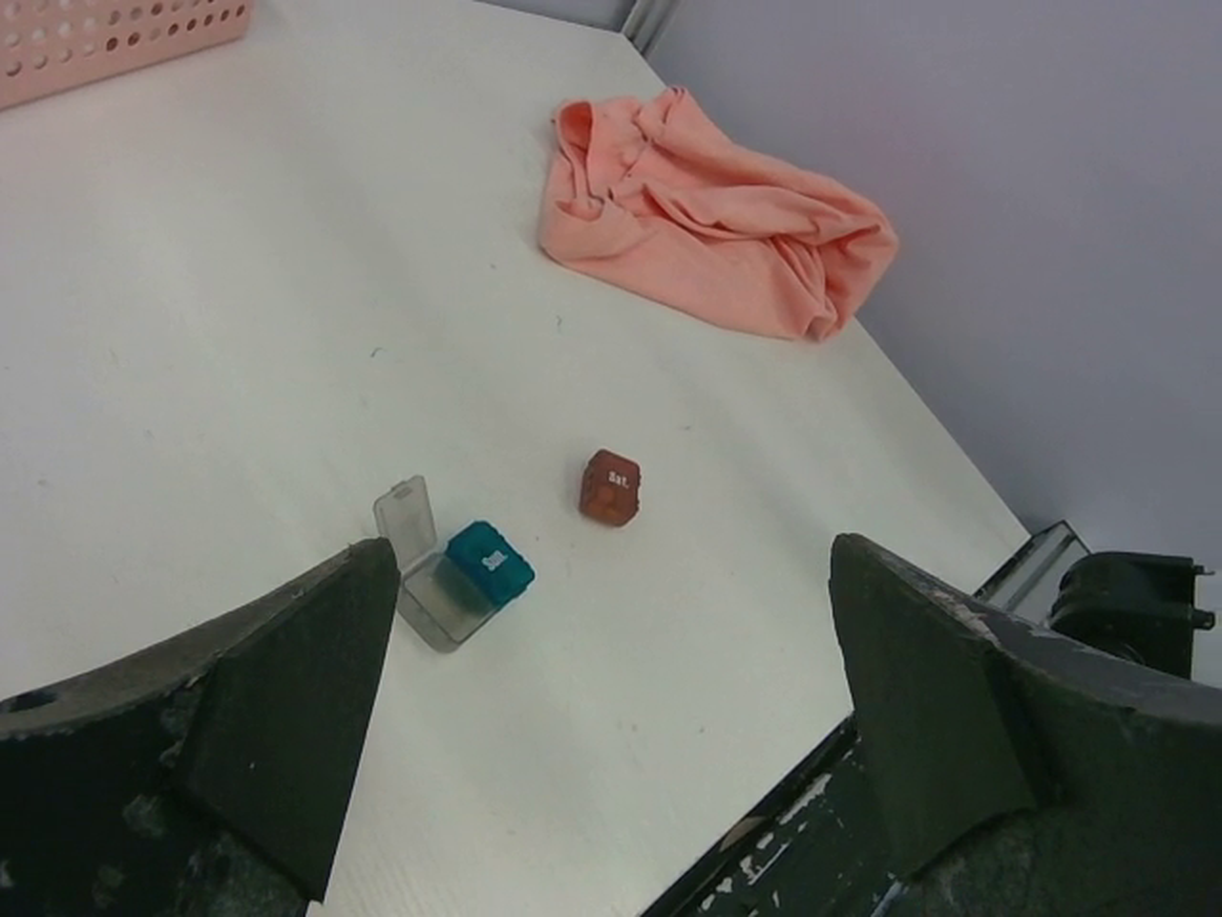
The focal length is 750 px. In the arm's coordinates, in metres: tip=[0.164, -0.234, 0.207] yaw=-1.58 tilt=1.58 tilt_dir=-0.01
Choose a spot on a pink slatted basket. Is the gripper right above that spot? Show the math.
Pink slatted basket: at (62, 46)
Where the gripper would land: (353, 802)
Gap right in the image ≈ -0.230 m
Gap up in the image ≈ 0.328 m
Image right, in the arm's axes = (cos(yaw), sin(yaw)) = (cos(-1.58), sin(-1.58)) = (-0.009, -1.000)
Image up, in the arm's axes = (-sin(yaw), cos(yaw)) = (1.000, -0.009)
Move = gap right × image right + gap up × image up = -0.230 × (-0.009, -1.000) + 0.328 × (1.000, -0.009) = (0.330, 0.227) m
Target = tip + move = (0.164, -0.234) + (0.330, 0.227) = (0.494, -0.007) m
Distance to move = √(0.330² + 0.227²) = 0.401 m
Lined up (within 0.02 m)? 0.401 ≥ 0.02, so no
